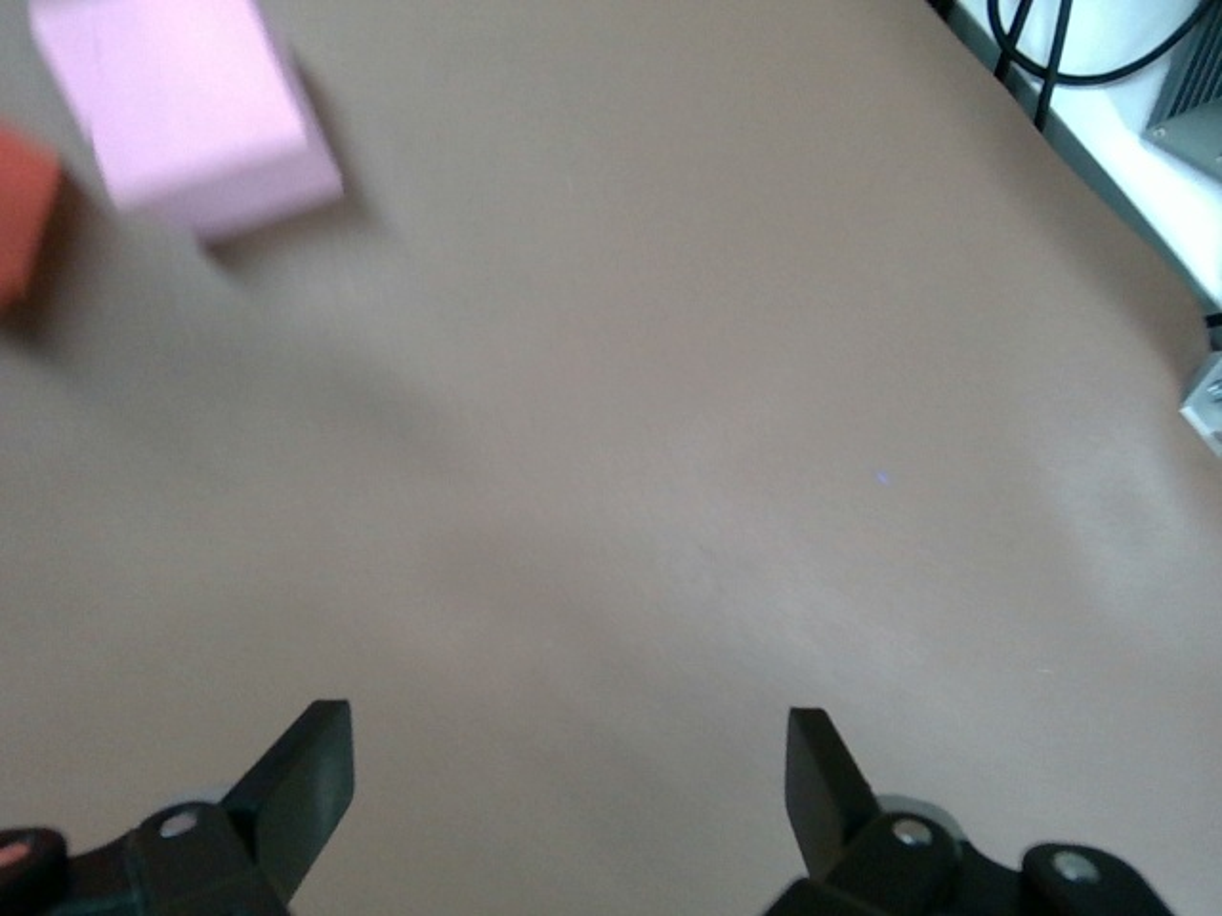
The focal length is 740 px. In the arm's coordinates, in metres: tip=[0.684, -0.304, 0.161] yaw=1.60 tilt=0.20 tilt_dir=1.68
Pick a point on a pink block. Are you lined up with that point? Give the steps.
Pink block: pixel (182, 96)
Going straight down, the gripper lands at: (521, 582)
Error right in the picture: about -0.107 m
Error up in the picture: about 0.176 m
Picture right, in the arm's axes = (cos(yaw), sin(yaw)) = (cos(1.60), sin(1.60)) = (-0.029, 1.000)
Picture up, in the arm's axes = (-sin(yaw), cos(yaw)) = (-1.000, -0.029)
Move = error right * picture right + error up * picture up = -0.107 * (-0.029, 1.000) + 0.176 * (-1.000, -0.029) = (-0.173, -0.112) m
Target = tip + move = (0.684, -0.304) + (-0.173, -0.112) = (0.511, -0.416) m
Length of the move = sqrt((-0.173)^2 + (-0.112)^2) = 0.206 m
Lined up (within 0.02 m)? 0.206 >= 0.02, so no
